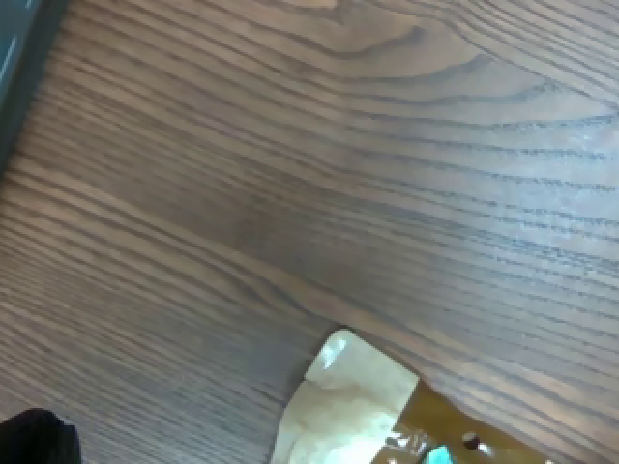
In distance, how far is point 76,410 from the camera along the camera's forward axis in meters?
0.30

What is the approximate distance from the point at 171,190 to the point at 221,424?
10.8cm

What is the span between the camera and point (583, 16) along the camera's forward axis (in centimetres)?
25.5

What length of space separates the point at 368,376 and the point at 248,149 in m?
0.11

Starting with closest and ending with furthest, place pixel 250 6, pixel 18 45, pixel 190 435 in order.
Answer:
pixel 18 45 → pixel 250 6 → pixel 190 435

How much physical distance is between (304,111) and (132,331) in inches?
4.95

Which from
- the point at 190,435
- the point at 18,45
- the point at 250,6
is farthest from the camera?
the point at 190,435

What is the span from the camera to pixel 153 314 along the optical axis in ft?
0.95

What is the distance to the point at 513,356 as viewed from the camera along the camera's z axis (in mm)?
270

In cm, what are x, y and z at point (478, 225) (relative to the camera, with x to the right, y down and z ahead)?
(7.4, -0.3, 26.7)

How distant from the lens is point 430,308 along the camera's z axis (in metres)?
0.27

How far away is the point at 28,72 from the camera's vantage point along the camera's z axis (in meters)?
0.27

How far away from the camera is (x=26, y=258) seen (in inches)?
11.66

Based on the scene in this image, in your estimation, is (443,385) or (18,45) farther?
(443,385)

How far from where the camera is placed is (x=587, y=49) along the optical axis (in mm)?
256

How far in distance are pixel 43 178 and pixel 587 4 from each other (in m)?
0.25

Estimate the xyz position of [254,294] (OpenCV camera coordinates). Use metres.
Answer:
(-0.024, 0.028, 0.283)

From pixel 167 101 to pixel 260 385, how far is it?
132mm

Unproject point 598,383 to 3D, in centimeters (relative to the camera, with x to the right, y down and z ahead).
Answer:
(12.8, 6.7, 26.6)

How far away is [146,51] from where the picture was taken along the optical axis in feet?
0.92

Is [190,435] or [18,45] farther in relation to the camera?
[190,435]

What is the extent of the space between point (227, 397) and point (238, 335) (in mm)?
29

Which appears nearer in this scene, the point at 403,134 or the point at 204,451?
the point at 403,134
